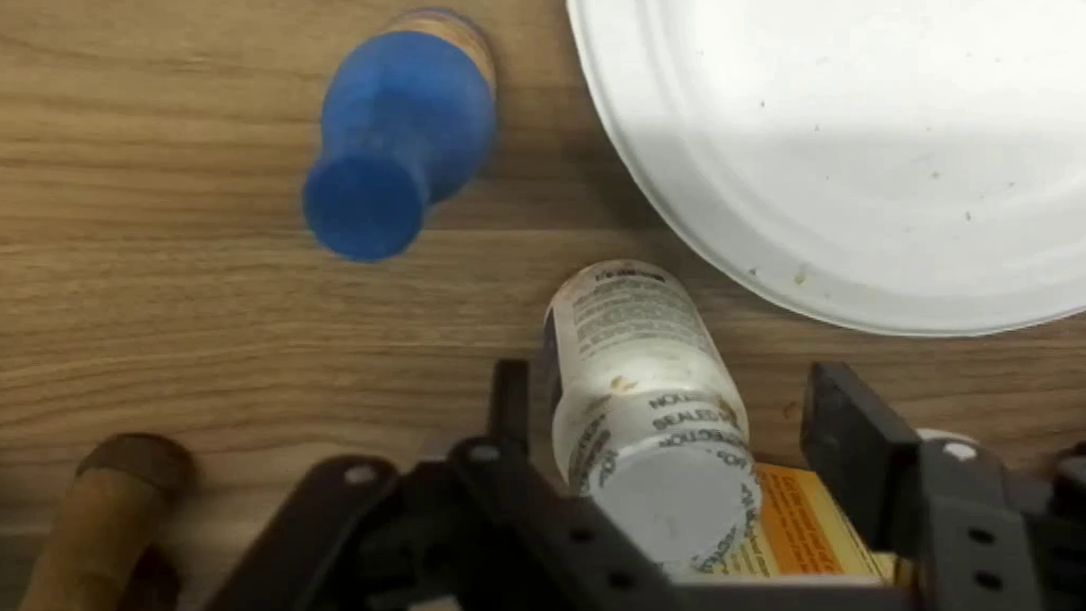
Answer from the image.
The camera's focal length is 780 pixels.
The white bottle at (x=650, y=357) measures 4.3 centimeters across.
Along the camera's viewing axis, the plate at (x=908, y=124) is 21.2 centimeters out.
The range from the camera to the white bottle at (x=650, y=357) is 17.3 centimeters.
